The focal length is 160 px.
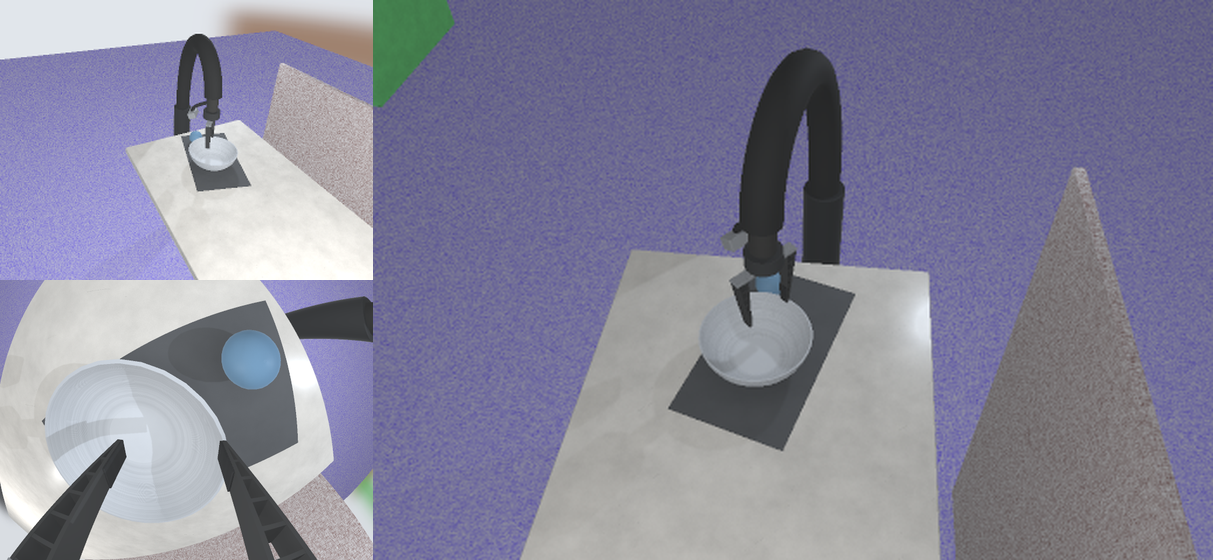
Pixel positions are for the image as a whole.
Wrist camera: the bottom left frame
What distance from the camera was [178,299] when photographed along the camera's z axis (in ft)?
0.43

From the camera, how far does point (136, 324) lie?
0.464ft

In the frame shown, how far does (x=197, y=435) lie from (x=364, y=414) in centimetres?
273.6

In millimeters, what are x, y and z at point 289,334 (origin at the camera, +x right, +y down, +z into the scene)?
(125, -104, 144)

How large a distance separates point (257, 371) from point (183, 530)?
0.34 meters

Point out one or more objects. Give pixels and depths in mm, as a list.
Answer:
- ball (250, 359): 108 mm
- bowl (150, 431): 187 mm

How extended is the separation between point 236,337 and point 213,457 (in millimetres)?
115

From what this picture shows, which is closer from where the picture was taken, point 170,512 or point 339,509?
point 170,512

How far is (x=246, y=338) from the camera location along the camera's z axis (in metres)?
0.11

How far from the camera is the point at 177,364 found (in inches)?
6.30

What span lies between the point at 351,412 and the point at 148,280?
7.654 feet

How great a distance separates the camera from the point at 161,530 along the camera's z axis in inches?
11.51

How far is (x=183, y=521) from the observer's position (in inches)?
10.79

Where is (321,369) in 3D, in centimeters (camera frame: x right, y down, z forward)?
(122.0, -45.8, 101.4)

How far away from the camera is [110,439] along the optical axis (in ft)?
0.62

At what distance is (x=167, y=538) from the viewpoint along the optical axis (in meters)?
0.31

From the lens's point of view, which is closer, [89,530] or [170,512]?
[89,530]

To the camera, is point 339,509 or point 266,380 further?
point 339,509
